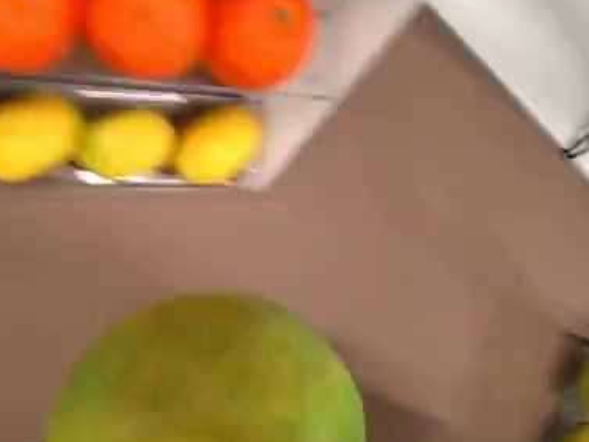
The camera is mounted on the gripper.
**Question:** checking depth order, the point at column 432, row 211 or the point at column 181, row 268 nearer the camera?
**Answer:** The point at column 181, row 268 is closer.

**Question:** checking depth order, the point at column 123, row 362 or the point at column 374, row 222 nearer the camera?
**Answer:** The point at column 123, row 362 is closer.

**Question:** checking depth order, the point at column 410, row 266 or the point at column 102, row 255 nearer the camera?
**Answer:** The point at column 102, row 255 is closer.

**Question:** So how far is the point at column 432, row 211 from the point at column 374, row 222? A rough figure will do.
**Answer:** I'd say 9 cm.

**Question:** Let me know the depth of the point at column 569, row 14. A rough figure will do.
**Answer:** Maybe 81 cm.

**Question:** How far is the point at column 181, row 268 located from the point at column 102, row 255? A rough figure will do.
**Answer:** Around 8 cm.

